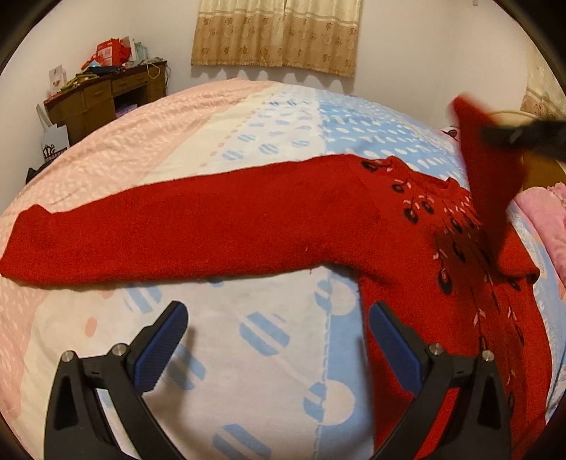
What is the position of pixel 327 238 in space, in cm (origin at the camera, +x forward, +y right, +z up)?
(16.8, 4.1, 0.1)

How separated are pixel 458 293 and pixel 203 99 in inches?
26.33

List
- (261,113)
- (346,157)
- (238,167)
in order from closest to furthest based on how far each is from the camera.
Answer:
1. (238,167)
2. (346,157)
3. (261,113)

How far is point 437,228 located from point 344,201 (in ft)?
0.419

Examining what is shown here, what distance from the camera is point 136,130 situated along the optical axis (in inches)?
11.42

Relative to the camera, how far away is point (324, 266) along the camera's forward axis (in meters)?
0.159

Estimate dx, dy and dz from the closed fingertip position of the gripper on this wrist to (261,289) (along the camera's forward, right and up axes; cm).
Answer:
(1.1, -1.0, 0.2)

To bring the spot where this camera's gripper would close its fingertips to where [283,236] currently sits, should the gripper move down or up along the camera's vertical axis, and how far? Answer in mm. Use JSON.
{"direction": "up", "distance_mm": 38}

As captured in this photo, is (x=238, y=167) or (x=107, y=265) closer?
(x=107, y=265)

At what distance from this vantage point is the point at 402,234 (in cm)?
18.2

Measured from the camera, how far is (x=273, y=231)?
6.60 inches

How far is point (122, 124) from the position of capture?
1.040 ft

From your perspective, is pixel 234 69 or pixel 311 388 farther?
pixel 234 69

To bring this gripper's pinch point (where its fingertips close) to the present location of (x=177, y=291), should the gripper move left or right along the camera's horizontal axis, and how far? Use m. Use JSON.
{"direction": "left", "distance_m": 0.066}

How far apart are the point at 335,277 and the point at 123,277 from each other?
0.155 m

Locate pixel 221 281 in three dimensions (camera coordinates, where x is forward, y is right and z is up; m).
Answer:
(0.142, -0.038, -0.028)

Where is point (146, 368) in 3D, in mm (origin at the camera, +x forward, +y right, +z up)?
(60, -49, -49)

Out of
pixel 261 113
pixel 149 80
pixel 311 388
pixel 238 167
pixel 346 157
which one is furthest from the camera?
pixel 149 80

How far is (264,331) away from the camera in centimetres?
12.1

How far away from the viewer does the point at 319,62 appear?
134.9cm

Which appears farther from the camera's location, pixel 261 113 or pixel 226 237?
pixel 261 113

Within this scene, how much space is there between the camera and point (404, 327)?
0.077 m

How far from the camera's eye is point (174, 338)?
88mm

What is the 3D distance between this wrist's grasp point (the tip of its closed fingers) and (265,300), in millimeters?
10

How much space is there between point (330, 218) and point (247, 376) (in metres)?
0.140

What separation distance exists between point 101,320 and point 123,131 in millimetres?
352

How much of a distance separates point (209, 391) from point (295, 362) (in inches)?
2.05
